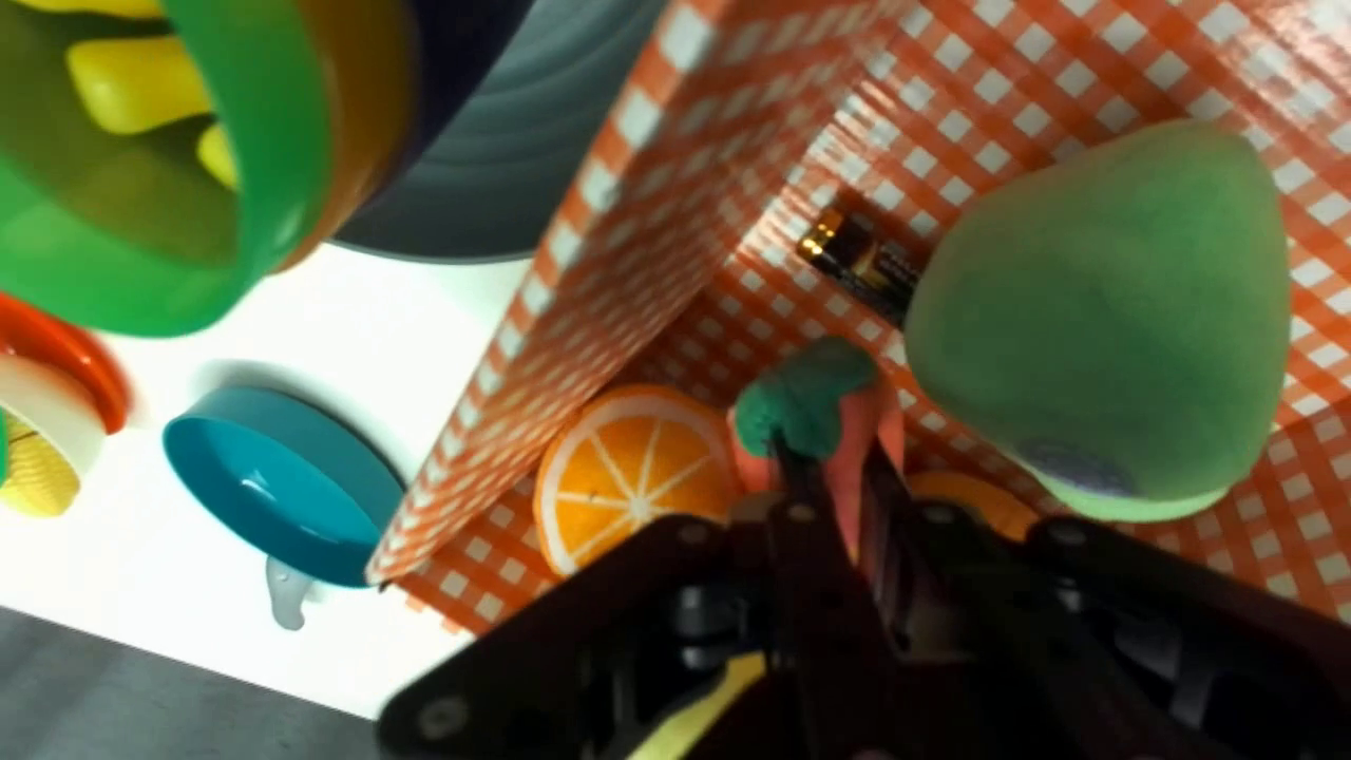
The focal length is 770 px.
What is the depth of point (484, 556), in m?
0.197
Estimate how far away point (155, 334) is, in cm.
11.3
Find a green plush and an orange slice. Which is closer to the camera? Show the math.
Green plush: at (1100, 315), depth: about 13.1 cm
Orange slice: at (635, 466), depth: about 17.5 cm
Comparison: 13.1 < 17.5
Answer: green plush
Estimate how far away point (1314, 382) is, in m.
0.177
